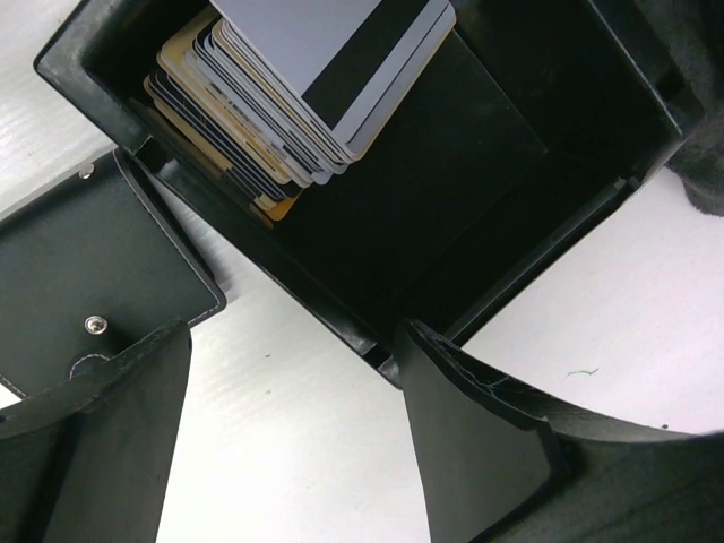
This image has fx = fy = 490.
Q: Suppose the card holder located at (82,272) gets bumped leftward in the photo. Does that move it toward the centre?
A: No
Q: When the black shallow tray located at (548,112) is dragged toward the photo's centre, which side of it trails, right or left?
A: Right
